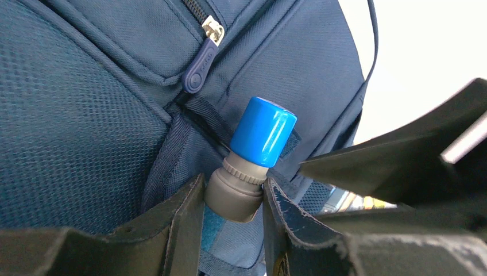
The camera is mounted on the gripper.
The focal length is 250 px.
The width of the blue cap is 2.7 centimetres.
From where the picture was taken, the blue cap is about 12.5 centimetres away.
